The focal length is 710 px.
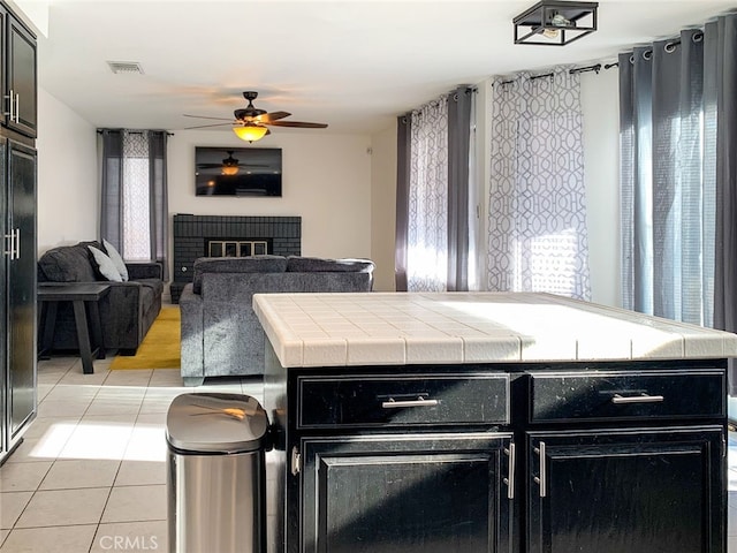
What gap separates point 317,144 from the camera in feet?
32.5

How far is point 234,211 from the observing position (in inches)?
384

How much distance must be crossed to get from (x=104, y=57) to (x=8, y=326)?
289cm

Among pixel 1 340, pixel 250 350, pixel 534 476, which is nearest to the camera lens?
pixel 534 476

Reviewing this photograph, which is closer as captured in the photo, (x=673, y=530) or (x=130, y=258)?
(x=673, y=530)

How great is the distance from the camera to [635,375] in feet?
5.00

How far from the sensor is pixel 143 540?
7.88ft

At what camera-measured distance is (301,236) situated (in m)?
9.88

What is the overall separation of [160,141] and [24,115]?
615 centimetres

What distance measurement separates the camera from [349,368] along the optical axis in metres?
1.43

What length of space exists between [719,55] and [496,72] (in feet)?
6.85

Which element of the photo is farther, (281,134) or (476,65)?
(281,134)

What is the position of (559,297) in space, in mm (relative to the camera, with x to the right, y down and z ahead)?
(645, 72, 2418)

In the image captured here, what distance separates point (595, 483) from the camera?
1.52 metres

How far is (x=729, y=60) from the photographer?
390 centimetres

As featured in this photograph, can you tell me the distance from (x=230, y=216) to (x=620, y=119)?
585 cm

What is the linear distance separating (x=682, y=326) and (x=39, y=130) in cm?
614

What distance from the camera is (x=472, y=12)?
420cm

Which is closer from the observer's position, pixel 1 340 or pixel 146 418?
pixel 1 340

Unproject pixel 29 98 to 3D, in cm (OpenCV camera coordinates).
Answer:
(-164, -86, 346)

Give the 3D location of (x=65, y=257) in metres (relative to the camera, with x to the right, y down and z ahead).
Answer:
(-2.44, -0.15, 5.74)

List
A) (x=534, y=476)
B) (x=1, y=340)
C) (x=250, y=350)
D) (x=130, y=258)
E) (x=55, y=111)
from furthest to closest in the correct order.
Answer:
(x=130, y=258) > (x=55, y=111) > (x=250, y=350) > (x=1, y=340) > (x=534, y=476)

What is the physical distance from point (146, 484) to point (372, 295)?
4.39ft
